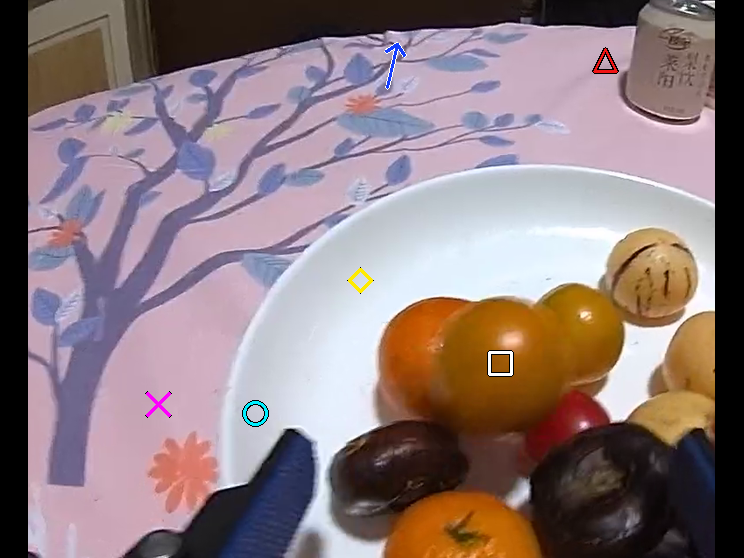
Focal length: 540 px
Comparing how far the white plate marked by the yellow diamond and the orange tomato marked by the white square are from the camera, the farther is the white plate.
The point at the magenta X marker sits 0.218 meters from the camera.
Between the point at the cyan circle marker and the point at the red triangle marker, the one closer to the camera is the point at the cyan circle marker.
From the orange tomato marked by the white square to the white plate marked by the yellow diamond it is 0.094 meters.
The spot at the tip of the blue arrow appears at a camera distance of 0.463 meters.
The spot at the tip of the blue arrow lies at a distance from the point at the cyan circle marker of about 0.390 meters.
